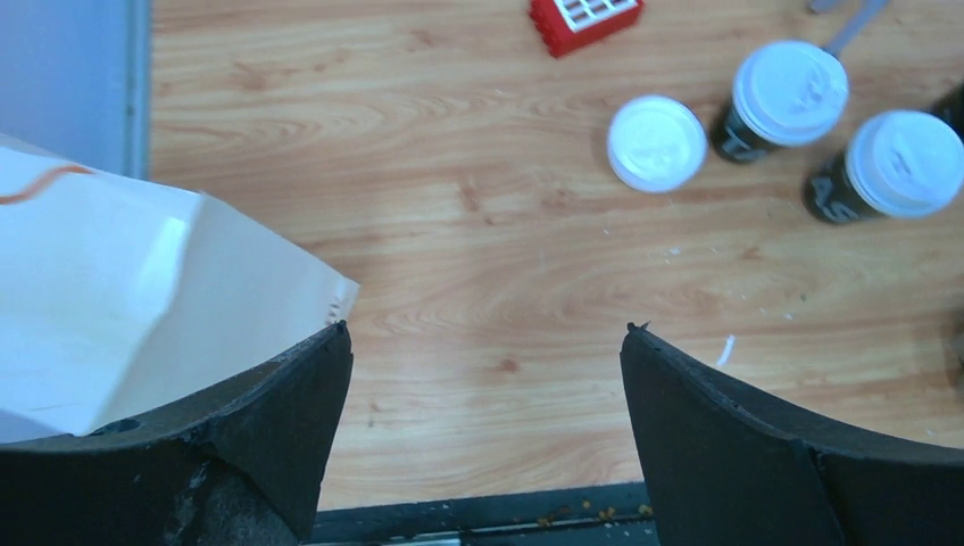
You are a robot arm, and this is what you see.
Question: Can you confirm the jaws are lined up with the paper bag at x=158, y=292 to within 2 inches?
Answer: nope

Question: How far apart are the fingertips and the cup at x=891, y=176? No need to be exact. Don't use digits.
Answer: sixteen inches

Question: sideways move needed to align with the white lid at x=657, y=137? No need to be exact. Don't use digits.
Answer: right by six inches

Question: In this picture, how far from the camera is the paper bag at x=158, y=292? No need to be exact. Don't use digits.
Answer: eight inches

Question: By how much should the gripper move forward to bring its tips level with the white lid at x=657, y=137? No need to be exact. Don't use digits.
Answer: thirteen inches

